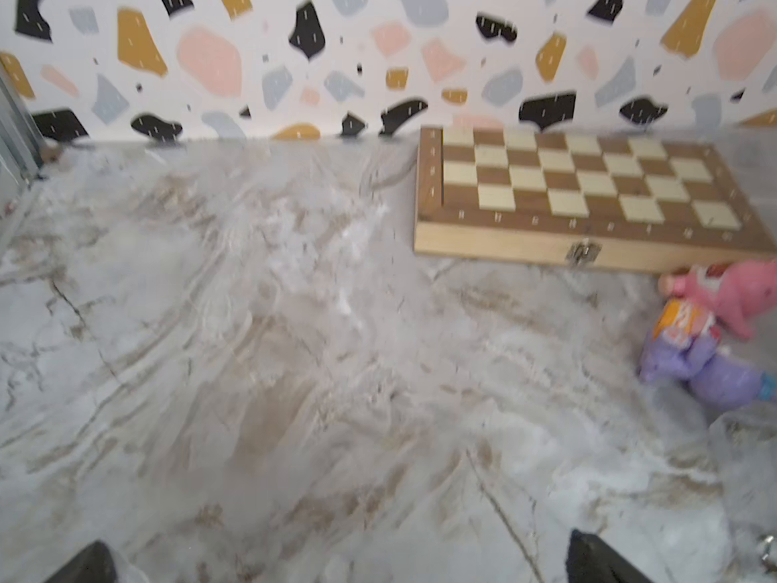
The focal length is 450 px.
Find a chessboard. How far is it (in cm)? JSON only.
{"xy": [580, 188], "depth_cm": 33.4}
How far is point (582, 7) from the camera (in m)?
0.39
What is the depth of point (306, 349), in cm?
28.9
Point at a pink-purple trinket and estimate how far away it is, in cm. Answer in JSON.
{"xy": [707, 339], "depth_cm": 24.8}
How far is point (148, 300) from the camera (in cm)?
31.6
